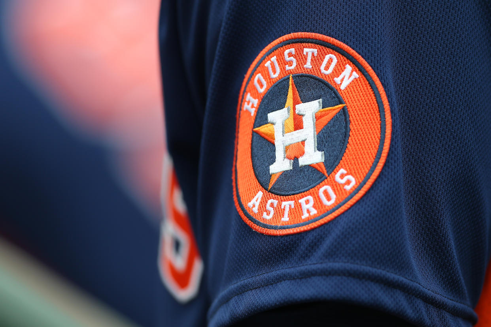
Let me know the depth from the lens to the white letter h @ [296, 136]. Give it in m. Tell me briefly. Its depth is about 0.315 m.
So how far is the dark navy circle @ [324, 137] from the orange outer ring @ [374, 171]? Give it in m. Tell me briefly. Best guess: 0.027 m.
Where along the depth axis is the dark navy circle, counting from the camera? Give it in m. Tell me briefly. 0.309 m from the camera.
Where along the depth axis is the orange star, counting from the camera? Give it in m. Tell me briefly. Roughly 0.316 m from the viewpoint.
